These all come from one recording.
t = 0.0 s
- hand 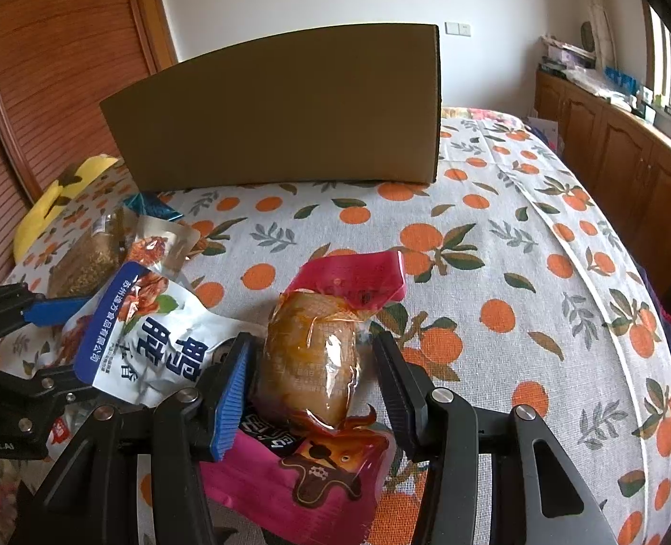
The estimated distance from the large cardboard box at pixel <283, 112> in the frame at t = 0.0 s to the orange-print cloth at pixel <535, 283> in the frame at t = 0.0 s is 0.198 m.
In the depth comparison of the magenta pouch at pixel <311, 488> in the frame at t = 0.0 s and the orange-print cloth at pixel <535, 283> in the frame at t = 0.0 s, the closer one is the magenta pouch.
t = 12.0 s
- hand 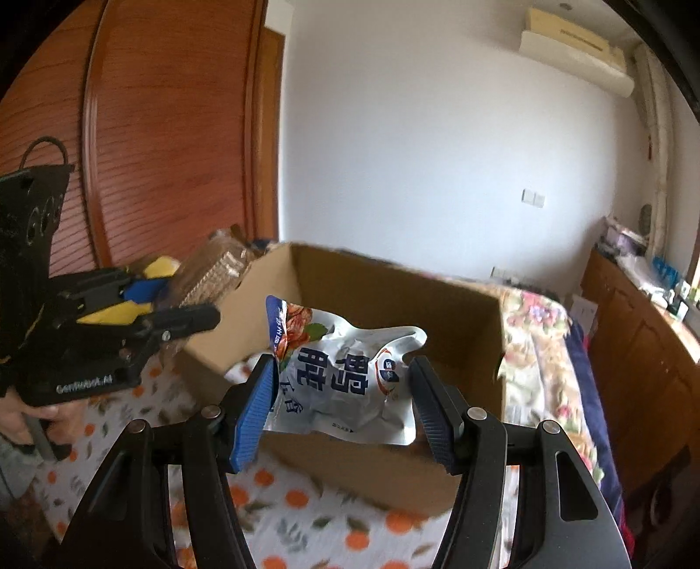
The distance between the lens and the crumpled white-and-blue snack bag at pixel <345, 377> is 0.107 m.
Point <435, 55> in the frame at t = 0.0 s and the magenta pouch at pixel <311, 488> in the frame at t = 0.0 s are 0.220 m apart.
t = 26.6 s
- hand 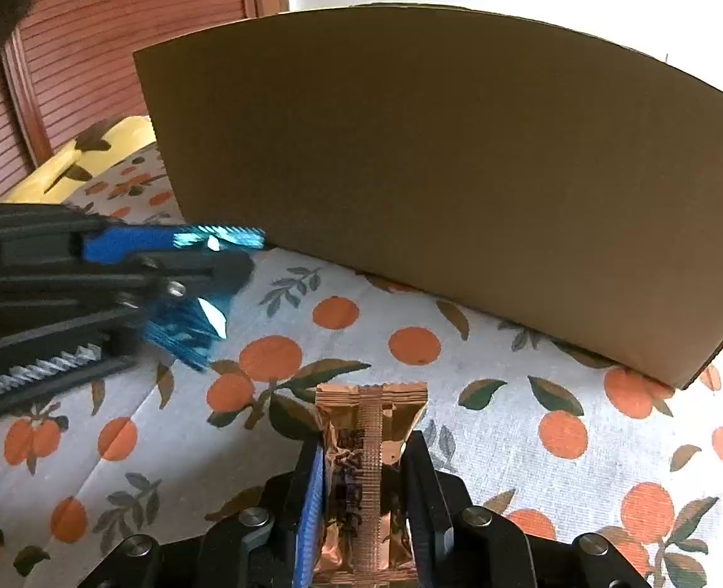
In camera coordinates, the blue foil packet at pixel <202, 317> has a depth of 0.135 m.
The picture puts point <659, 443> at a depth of 0.113 m.
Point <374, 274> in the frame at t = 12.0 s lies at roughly 0.346 m from the camera.
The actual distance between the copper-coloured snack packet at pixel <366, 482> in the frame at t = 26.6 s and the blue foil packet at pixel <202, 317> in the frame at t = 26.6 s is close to 0.084 m.
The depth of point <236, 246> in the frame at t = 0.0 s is 0.186 m.
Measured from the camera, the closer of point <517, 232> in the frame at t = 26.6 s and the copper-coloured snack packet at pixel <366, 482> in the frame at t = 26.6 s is the copper-coloured snack packet at pixel <366, 482> in the frame at t = 26.6 s.
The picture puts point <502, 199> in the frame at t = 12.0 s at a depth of 1.492 m.
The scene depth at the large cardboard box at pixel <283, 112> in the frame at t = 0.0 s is 0.184 m.
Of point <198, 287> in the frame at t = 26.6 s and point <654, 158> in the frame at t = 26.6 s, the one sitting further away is point <198, 287> in the frame at t = 26.6 s.
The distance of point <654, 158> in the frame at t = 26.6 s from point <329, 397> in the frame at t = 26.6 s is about 0.125 m.
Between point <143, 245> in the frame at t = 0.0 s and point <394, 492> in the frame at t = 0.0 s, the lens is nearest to point <394, 492> in the frame at t = 0.0 s.
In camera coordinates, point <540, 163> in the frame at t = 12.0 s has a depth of 1.260 m.
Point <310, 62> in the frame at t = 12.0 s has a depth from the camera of 1.507 m.
